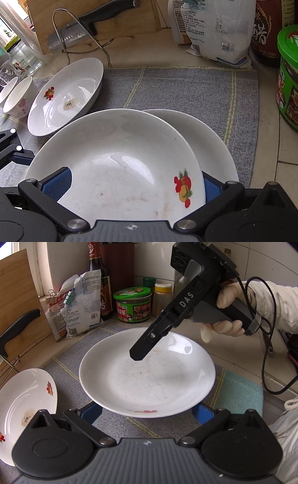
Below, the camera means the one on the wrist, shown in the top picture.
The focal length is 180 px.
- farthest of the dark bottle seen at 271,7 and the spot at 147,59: the spot at 147,59
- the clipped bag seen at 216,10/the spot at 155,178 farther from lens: the clipped bag seen at 216,10
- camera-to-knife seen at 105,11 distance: 254mm
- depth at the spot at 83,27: 297mm
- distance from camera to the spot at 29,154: 172mm
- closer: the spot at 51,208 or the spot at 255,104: the spot at 51,208
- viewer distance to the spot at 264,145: 162mm
